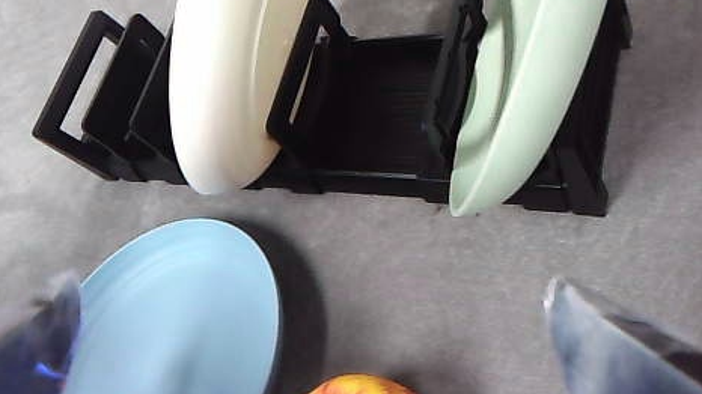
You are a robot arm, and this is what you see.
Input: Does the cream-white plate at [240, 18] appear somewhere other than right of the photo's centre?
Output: yes
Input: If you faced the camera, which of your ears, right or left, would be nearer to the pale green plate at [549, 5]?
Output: left
